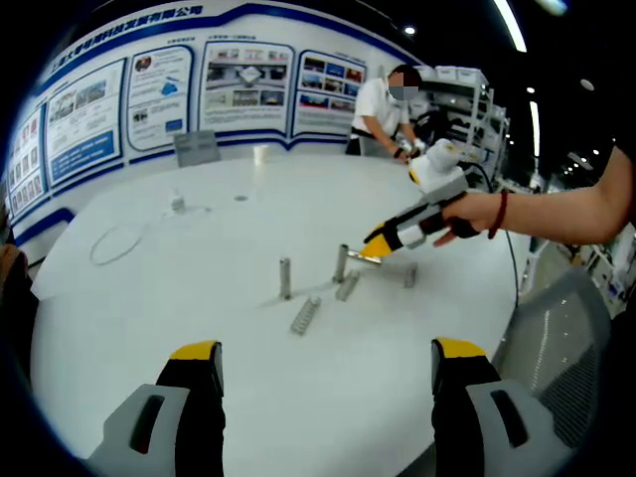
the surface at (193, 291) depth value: 24.2 centimetres
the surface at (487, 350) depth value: 19.3 centimetres
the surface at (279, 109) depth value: 190.4 centimetres
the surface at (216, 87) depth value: 141.1 centimetres
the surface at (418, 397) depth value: 15.3 centimetres
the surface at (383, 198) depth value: 63.1 centimetres
